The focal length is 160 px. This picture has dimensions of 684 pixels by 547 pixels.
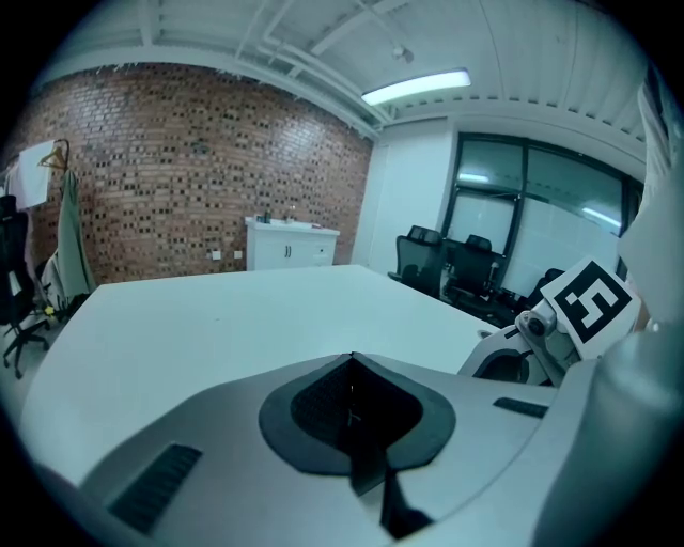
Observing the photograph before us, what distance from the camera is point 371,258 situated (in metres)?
2.672

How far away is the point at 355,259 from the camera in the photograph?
9.640 feet

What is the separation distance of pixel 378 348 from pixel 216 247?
6.559 ft

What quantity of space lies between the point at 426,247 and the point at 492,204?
4.287 ft

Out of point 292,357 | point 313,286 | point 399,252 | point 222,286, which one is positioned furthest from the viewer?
point 399,252

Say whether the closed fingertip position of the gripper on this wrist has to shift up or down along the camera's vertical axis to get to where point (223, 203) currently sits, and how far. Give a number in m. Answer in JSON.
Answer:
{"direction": "up", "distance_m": 0.803}

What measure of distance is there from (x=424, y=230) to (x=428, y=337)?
1.462 meters

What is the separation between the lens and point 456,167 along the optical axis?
179.2 centimetres

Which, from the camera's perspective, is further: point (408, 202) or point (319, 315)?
point (408, 202)

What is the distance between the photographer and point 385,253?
2471 mm

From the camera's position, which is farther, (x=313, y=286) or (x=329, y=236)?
(x=329, y=236)

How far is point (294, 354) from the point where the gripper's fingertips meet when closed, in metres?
0.123

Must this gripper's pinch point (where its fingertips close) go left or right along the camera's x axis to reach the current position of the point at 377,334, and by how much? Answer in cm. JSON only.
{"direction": "right", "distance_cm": 4.0}

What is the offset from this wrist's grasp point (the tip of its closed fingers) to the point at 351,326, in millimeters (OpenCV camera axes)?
(-5, 36, 160)

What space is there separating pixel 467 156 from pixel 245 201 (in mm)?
2957

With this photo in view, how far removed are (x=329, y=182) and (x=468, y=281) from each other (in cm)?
230.3

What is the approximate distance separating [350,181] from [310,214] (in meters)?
0.887

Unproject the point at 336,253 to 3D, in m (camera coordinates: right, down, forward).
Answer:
(-0.224, -0.352, 2.736)

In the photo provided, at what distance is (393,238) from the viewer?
7.688 ft

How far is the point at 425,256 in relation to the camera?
1.441 meters

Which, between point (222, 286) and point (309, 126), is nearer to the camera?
point (222, 286)

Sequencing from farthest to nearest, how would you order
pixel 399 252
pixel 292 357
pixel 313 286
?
pixel 399 252 → pixel 313 286 → pixel 292 357

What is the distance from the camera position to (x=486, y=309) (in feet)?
4.774

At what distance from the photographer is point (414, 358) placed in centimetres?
21.8

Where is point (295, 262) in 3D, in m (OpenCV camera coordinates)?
(-0.594, -0.134, 1.737)

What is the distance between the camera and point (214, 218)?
4.484 ft

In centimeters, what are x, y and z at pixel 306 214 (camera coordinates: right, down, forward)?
(-59.1, -82.8, 211.0)
